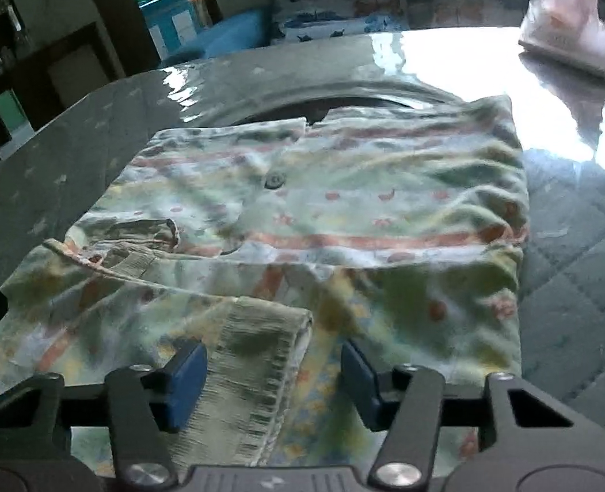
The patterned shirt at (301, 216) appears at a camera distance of 25.8 cm.
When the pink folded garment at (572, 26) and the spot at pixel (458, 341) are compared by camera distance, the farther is the pink folded garment at (572, 26).
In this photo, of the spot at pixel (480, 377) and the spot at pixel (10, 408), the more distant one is the spot at pixel (480, 377).
